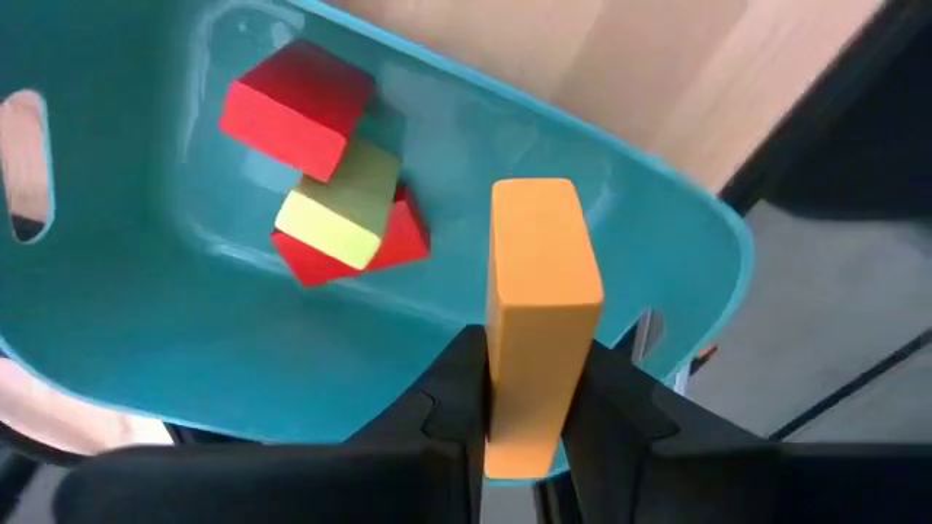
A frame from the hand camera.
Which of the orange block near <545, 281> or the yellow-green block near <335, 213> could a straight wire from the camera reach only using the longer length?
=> the yellow-green block
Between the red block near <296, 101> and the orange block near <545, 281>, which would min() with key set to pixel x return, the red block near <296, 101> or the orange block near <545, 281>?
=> the red block
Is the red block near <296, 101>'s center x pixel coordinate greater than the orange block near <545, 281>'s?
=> no
